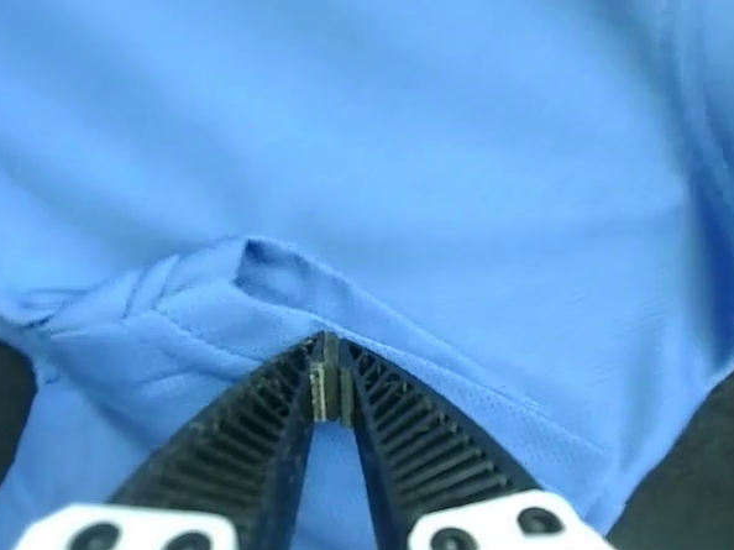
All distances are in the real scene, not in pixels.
The spot at pixel (405, 517) and the spot at pixel (121, 220) are 4 inches apart.
Looking through the camera, the spot at pixel (397, 265) is about 5 inches away.
Straight-line distance, the spot at pixel (326, 461) to the spot at pixel (397, 265): 2 inches.
